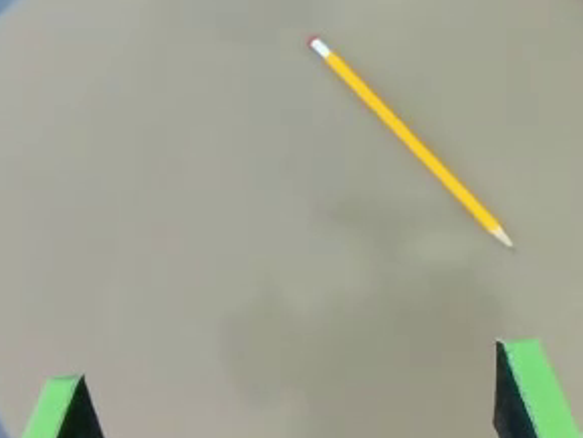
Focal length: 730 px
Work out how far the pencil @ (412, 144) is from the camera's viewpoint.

448 millimeters

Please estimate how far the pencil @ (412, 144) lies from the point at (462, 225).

59 millimeters

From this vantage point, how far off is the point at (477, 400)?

435 millimeters

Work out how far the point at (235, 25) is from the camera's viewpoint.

482 millimeters

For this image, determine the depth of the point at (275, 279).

465 millimeters

